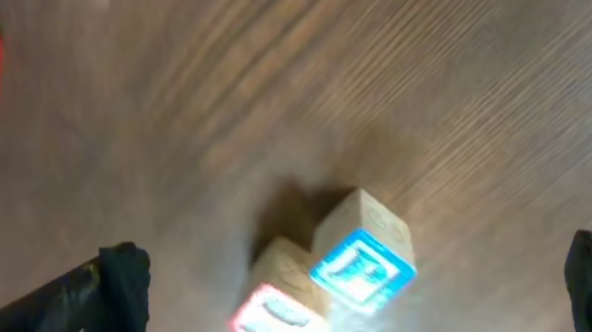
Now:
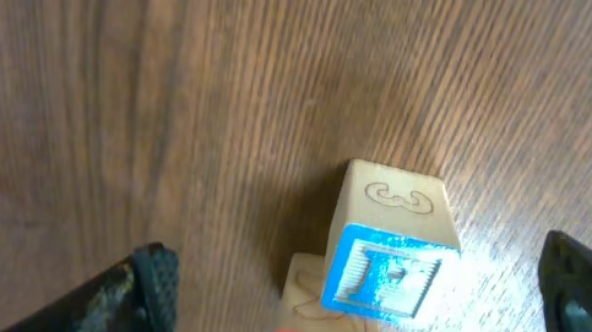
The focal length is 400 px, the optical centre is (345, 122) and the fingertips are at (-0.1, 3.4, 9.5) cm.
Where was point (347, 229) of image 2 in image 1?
[356, 231]
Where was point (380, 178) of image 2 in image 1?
[375, 207]
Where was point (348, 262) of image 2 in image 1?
[344, 254]
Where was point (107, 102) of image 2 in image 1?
[213, 78]
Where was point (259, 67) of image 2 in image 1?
[333, 105]
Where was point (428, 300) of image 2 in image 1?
[378, 297]
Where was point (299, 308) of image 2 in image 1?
[282, 274]
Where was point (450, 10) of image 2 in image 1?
[464, 126]
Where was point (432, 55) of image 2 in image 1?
[440, 147]
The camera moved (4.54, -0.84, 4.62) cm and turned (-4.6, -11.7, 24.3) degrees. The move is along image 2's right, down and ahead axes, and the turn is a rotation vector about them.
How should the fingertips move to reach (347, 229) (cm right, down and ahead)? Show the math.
Same point in image 1: (356, 231)
Lens distortion: small
Corrected for the turn = (356, 231) rotated by (4.6, 11.7, -24.3) degrees = (475, 170)
Parallax in x = 475 - 347 = 128 px
Pixels from centre = 475 - 345 = 130 px
Depth = (focal length × move right - pixels from centre × move ahead) / parallax = (400 × 4.54 - 130 × 4.62) / 128 = (1816 - 600.6) / 128 = 1215.4 / 128 = 9.5 cm
Right of the camera = (x - centre x) × depth / focal length = (347 - 345) × 9.5 / 400 = 0.0 cm
Down from the camera = (y - centre y) × depth / focal length = (229 - 122) × 9.5 / 400 = 2.5 cm
Offset = (right, down, depth) - fingertips = (0.0, 2.5, 9.5) - (-0.1, 3.4, 9.5) = (0.1, -0.9, 0.0) cm
Is that point where the fingertips would close? yes
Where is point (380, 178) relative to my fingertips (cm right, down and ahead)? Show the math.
Same point in image 1: (375, 207)
Lens distortion: small
Corrected for the turn = (375, 207) rotated by (4.6, 11.7, -24.3) degrees = (484, 140)
Parallax in x = 484 - 380 = 104 px
Pixels from centre = 484 - 345 = 139 px
Depth = (focal length × move right - pixels from centre × move ahead) / parallax = (400 × 4.54 - 139 × 4.62) / 104 = (1816 - 642.18) / 104 = 1173.82 / 104 = 11.3 cm
Right of the camera = (x - centre x) × depth / focal length = (380 - 345) × 11.3 / 400 = 1.0 cm
Down from the camera = (y - centre y) × depth / focal length = (178 - 122) × 11.3 / 400 = 1.6 cm
Offset = (right, down, depth) - fingertips = (1.0, 1.6, 11.3) - (-0.1, 3.4, 9.5) = (1.1, -1.8, 1.8) cm
Is that point where the fingertips would close? no
